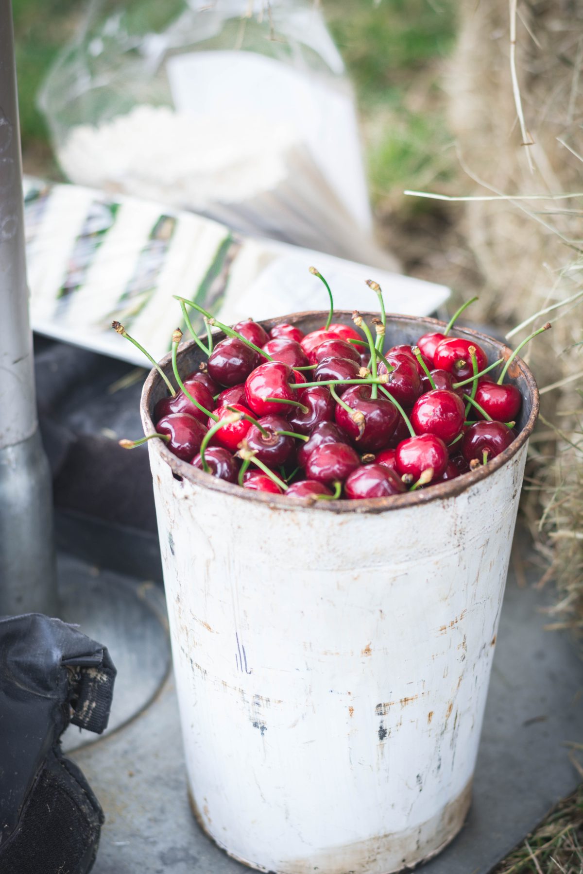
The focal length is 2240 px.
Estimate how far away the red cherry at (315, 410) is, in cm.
104.2
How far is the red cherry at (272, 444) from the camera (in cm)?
102.1
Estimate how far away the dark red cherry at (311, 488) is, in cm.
99.7
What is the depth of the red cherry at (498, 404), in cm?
106.2
